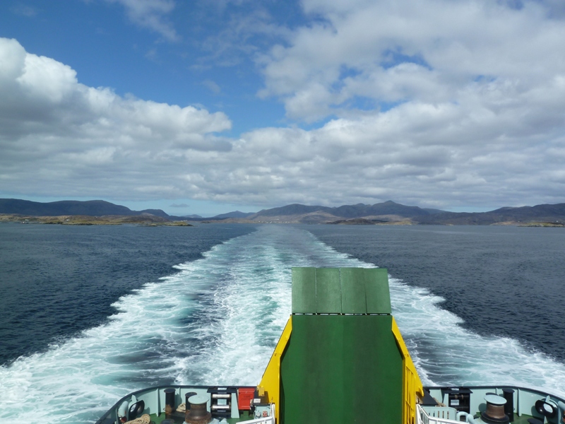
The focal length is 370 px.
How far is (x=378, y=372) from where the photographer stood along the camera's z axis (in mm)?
11398

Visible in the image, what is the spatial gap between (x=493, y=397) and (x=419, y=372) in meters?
9.08

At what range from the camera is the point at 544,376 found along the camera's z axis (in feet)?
71.5

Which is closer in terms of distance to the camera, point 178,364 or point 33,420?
point 33,420

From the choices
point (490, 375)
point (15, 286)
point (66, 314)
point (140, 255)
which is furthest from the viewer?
point (140, 255)

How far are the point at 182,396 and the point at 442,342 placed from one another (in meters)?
20.2

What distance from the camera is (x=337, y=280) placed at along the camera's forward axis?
39.3 feet

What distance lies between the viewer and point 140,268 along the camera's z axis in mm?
59312

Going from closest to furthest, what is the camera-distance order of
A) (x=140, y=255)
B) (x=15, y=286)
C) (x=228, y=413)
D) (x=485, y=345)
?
(x=228, y=413) → (x=485, y=345) → (x=15, y=286) → (x=140, y=255)

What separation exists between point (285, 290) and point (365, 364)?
28.0m

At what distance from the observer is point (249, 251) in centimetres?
7888

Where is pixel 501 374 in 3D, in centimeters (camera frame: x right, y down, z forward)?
(1275, 950, 2133)

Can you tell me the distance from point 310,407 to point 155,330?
1951 centimetres

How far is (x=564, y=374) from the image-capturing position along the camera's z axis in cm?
2211

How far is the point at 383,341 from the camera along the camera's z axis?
1150 centimetres

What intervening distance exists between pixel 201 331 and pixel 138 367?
671cm

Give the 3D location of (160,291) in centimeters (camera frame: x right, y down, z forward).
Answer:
(-1373, 895, 4119)

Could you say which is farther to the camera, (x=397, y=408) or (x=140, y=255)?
(x=140, y=255)

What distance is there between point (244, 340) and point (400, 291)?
23815 mm

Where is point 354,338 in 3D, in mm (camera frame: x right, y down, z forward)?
(2282, 3996, 11523)

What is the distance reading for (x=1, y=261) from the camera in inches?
2702

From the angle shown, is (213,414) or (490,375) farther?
(490,375)

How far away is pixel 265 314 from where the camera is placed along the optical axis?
3108 cm
